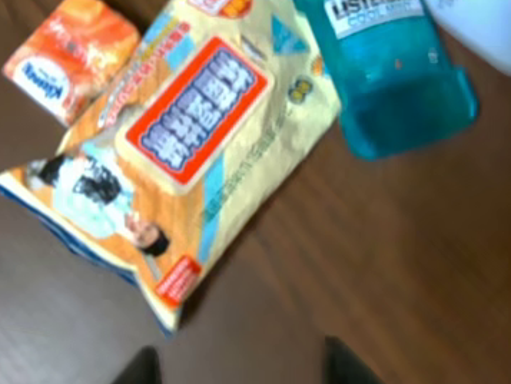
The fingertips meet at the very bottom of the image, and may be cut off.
what's the side-to-side gap from the fingers to the bottle at pixel [410, 103]
[metres]
=> right 0.104m
In the eye-in-hand camera, how far vertically is the bottle at pixel [410, 103] from the gripper's approach line? [metres]
=> up 0.016m
